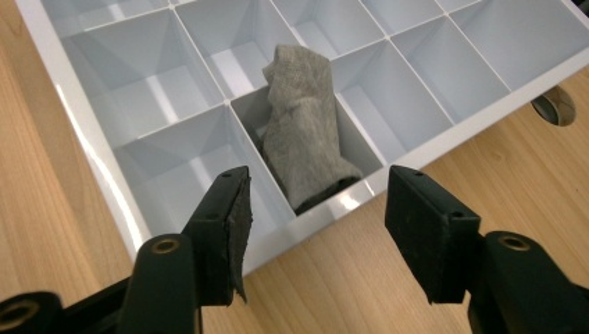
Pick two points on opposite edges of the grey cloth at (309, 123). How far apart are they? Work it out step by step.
Actual size ≈ 4.5 cm
Endpoints: (265, 136), (335, 116)
Size in the image = √((335 − 265)² + (136 − 116)²) = 73 px
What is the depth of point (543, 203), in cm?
24.8
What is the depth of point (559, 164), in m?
0.27
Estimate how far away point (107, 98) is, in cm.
18.7
